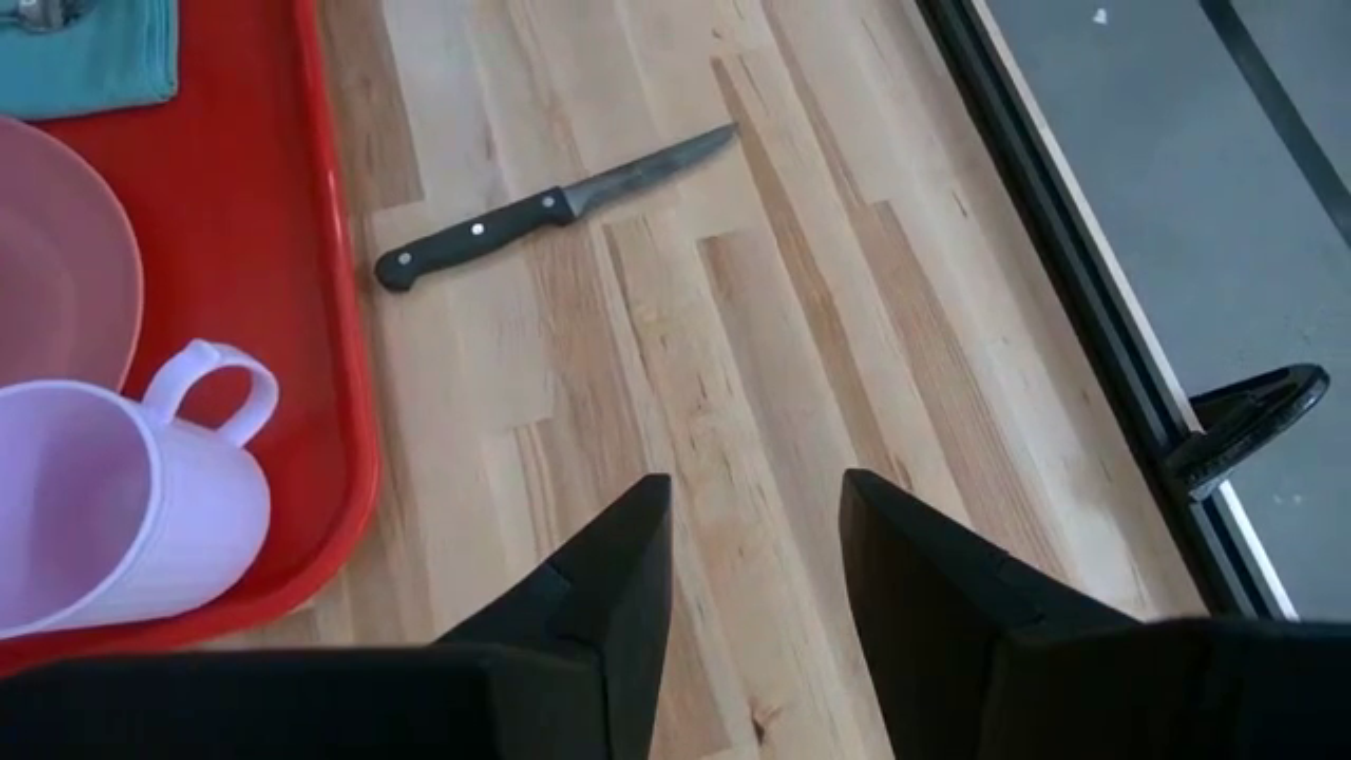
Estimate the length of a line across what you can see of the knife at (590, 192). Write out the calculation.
True span ~ 20.9 cm
Edge pixels: (379, 278), (735, 134)
Apparent span = sqrt((735 - 379)**2 + (278 - 134)**2) = 384 px
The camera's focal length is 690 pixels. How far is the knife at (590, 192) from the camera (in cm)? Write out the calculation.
Depth = focal length * true span / apparent span = 690 * 20.9 / 384 = 37.6 cm
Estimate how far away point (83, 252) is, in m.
0.338
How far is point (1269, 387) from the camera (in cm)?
33.7
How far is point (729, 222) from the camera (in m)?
0.378
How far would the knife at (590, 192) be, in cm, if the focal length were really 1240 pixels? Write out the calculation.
Depth = focal length * true span / apparent span = 1240 * 20.9 / 384 = 67.5 cm
